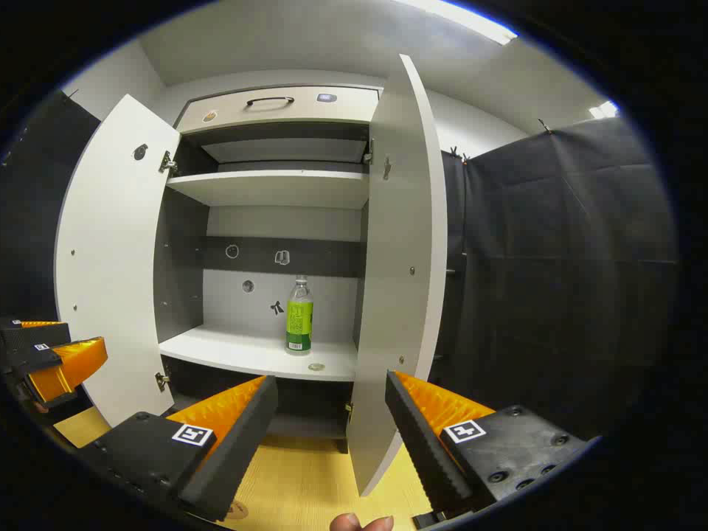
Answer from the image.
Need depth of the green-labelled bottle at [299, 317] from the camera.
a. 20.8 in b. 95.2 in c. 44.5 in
a. 20.8 in

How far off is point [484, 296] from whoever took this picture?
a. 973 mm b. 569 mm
a. 973 mm

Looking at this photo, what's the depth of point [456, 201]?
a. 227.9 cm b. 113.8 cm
b. 113.8 cm

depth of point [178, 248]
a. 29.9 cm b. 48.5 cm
b. 48.5 cm

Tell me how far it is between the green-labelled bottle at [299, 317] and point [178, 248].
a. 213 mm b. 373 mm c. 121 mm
b. 373 mm

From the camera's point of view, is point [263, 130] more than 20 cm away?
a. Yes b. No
a. Yes

